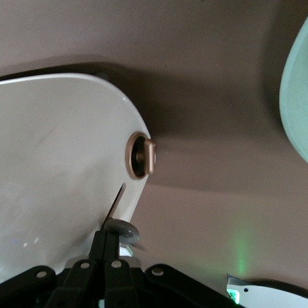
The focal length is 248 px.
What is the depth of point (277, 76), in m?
0.156
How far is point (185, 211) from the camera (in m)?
0.337
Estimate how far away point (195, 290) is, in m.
0.090
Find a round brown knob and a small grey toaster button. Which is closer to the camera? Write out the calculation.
Round brown knob: at (142, 156), depth ≈ 19.9 cm
Small grey toaster button: at (122, 233), depth ≈ 15.4 cm
Compare the depths: 15.4 < 19.9
Closer: small grey toaster button
